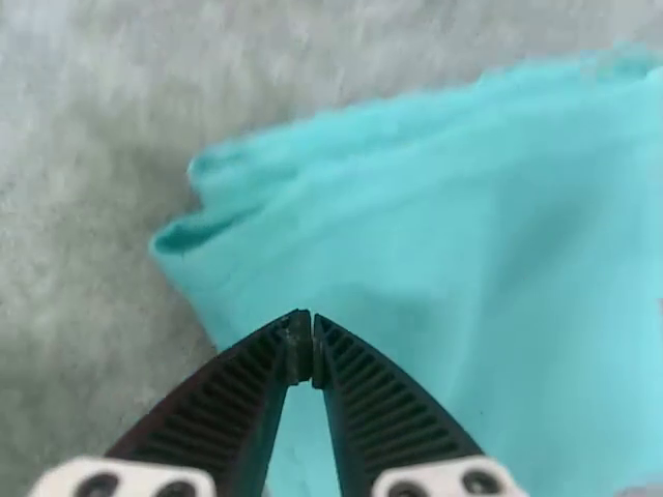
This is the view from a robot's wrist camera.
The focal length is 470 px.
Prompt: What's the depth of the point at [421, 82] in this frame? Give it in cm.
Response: I'd say 15.3 centimetres.

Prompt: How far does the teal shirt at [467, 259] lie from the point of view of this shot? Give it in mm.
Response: Its depth is about 164 millimetres.

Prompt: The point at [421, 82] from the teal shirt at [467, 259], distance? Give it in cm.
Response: Straight line: 6.2 centimetres.

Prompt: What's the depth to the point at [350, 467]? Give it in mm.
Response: About 81 millimetres.

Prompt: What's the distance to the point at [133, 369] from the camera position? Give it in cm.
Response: Approximately 17.1 centimetres.

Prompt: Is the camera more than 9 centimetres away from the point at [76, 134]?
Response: Yes.

